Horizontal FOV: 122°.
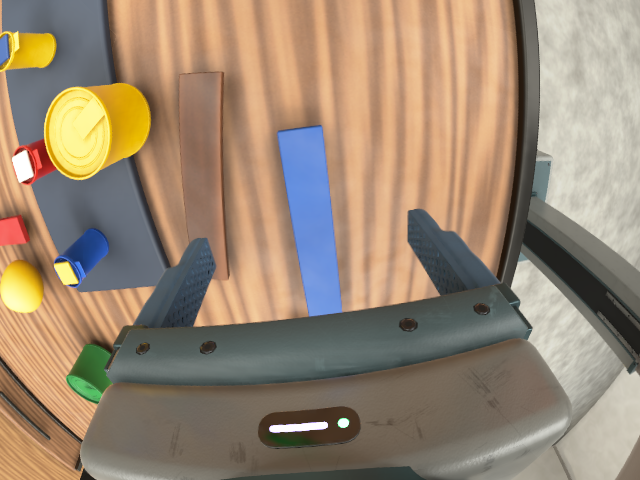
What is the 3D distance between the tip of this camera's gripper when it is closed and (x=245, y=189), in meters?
0.087

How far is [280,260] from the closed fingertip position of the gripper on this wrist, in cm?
9.8

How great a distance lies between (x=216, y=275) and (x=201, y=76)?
15.2 cm

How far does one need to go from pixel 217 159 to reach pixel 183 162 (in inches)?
1.00

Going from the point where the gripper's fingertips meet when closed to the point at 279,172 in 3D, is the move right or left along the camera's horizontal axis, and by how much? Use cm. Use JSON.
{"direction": "left", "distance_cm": 2.4}

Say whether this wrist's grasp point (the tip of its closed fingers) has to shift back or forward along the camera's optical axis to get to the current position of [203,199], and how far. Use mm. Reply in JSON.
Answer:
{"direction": "forward", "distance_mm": 41}

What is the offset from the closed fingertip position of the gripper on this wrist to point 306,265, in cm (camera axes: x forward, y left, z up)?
(7.2, 0.4, -2.1)

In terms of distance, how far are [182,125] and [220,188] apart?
5.2 centimetres

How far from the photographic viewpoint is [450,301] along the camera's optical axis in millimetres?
74

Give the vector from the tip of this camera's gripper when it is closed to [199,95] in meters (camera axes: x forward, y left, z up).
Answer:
(0.006, 0.072, 0.093)

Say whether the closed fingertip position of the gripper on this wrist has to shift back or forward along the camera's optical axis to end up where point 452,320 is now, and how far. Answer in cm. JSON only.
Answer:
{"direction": "back", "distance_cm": 9.6}

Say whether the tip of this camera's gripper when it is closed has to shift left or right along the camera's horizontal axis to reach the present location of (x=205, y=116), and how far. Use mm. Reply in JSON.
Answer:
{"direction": "left", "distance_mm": 69}

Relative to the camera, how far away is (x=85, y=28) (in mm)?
137

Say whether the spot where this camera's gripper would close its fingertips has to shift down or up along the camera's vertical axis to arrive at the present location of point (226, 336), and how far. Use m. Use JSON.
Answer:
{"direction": "down", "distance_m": 0.026}

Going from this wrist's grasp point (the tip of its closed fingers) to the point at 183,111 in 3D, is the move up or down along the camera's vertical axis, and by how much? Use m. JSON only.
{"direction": "up", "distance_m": 0.085}

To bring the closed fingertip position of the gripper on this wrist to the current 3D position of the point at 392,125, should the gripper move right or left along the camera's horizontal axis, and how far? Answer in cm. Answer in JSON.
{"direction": "right", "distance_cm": 6.0}

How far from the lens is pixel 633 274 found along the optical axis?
0.433 meters

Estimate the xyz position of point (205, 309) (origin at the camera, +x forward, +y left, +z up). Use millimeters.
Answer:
(278, 113, -69)

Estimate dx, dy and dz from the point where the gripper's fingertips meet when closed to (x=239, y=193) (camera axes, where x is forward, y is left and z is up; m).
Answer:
(0.061, 0.056, 0.035)

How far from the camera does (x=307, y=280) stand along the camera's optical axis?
0.243 meters
